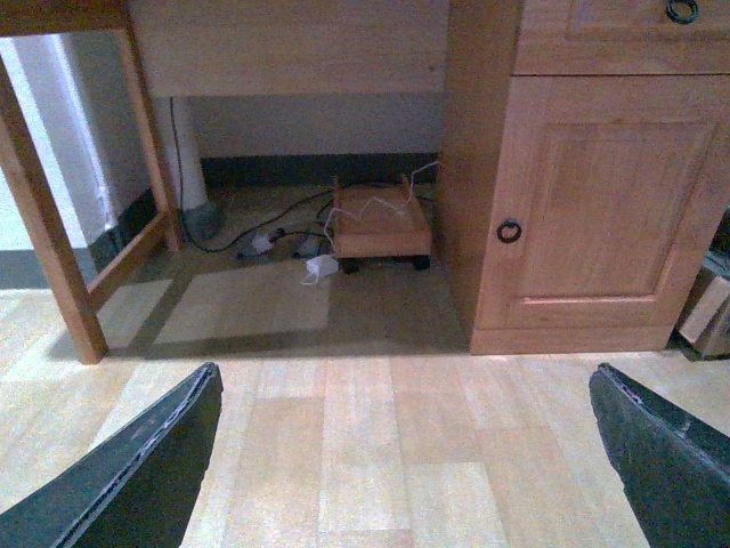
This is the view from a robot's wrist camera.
Pixel column 334, row 351 closer than 40 cm to the lens? Answer: Nope.
Does the cupboard door fall at a range of less than 200 cm from the camera? If it isn't there, say "n/a". Answer: Yep.
